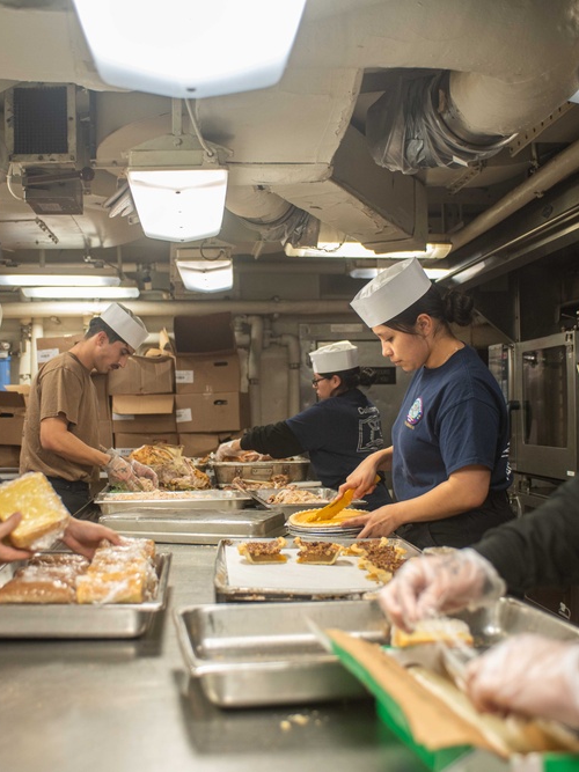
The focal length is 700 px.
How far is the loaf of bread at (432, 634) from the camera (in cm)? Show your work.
Edge pixels: (390, 635), (470, 630)
Actual size ≈ 14.2 cm
Apparent size = √((470 − 390)² + (635 − 630)²) = 80 px
Distance = focal length × actual size / apparent size = 700 × 14.2 / 80 = 124.2 cm
